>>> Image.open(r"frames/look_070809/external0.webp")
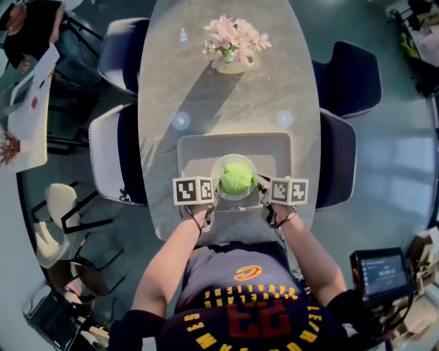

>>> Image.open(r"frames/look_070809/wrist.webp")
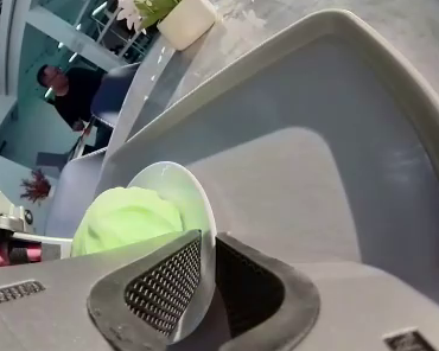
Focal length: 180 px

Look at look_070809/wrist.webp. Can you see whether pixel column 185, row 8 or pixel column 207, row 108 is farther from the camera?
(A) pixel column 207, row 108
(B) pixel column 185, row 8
B
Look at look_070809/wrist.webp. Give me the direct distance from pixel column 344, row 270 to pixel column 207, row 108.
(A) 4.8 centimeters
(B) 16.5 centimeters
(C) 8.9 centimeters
B
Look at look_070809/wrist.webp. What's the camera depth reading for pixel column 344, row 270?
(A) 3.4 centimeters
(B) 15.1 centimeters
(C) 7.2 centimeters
C
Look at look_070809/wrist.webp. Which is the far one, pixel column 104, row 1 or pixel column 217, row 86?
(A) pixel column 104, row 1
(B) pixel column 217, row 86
A
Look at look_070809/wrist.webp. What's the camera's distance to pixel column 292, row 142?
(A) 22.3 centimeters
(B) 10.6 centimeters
B
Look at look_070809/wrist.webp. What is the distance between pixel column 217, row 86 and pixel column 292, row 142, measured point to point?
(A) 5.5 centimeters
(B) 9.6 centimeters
B
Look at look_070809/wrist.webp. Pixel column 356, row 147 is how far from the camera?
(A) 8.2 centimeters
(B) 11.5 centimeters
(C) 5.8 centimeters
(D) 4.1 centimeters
A
